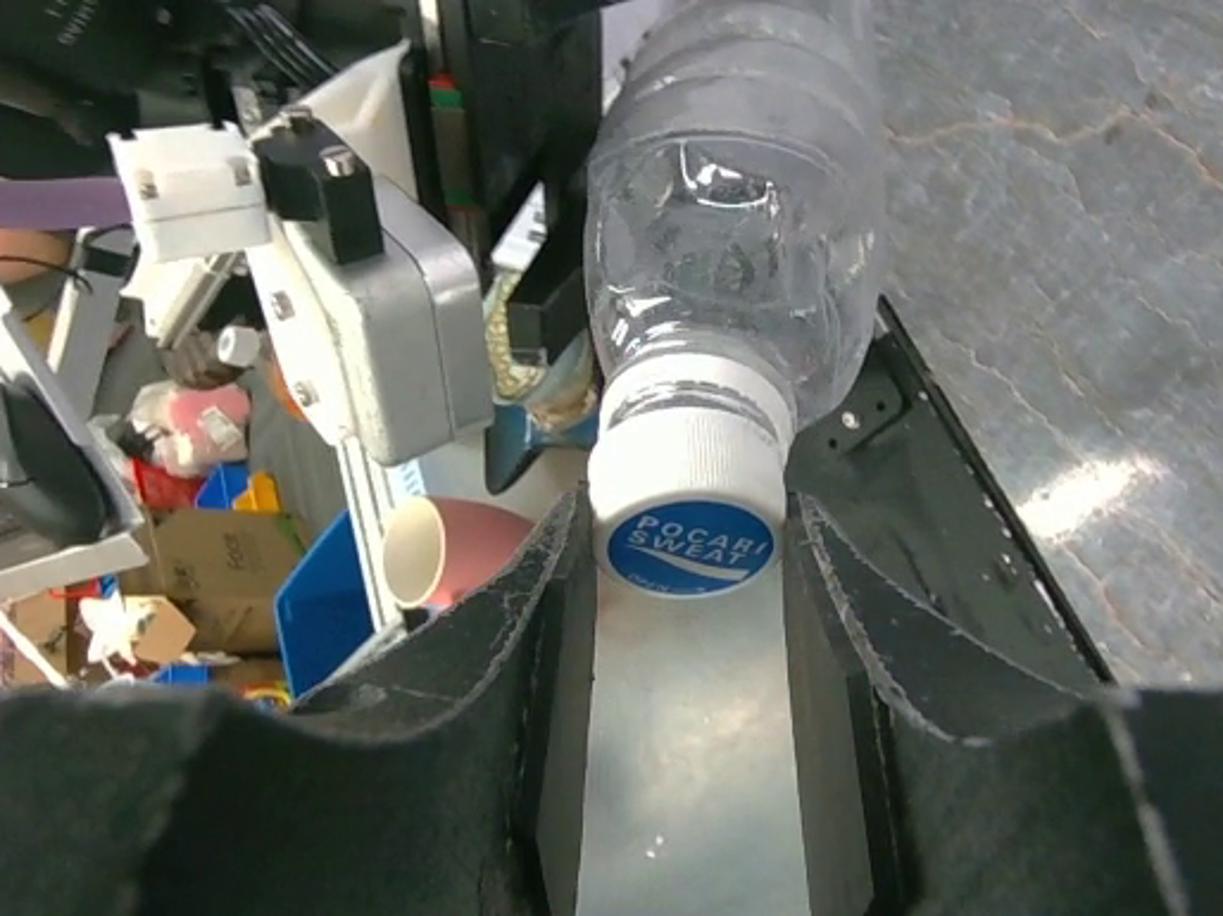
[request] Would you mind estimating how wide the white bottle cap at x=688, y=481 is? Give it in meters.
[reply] 0.029
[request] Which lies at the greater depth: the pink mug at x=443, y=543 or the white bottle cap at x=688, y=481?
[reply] pink mug
